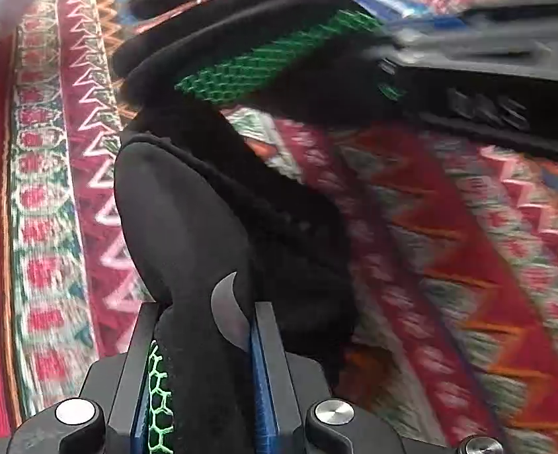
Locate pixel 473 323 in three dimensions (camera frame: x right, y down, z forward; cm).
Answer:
(8.4, 4.2, 16.4)

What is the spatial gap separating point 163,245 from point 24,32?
22.4 centimetres

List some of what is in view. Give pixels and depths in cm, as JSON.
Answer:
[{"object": "battery pack", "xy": [383, 2], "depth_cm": 28.8}, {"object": "glove", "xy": [251, 36], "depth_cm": 12.5}]

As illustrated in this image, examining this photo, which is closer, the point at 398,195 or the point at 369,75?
the point at 369,75

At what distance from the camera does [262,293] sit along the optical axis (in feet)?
0.399

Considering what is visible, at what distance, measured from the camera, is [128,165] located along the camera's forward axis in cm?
12.3

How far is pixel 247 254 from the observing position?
0.119m

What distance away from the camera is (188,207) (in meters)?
0.118

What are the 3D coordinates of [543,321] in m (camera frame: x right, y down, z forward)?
(0.126, 0.047, 0.169)

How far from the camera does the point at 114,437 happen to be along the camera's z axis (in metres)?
0.069

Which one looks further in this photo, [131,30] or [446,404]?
[131,30]

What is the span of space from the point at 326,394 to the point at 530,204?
184 mm

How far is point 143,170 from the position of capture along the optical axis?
12.2 centimetres

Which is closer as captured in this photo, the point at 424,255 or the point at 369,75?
the point at 369,75

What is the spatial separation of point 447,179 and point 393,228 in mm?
50

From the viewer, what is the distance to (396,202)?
19.4 centimetres

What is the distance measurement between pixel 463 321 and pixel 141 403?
135 millimetres

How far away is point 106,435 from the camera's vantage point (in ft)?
0.229
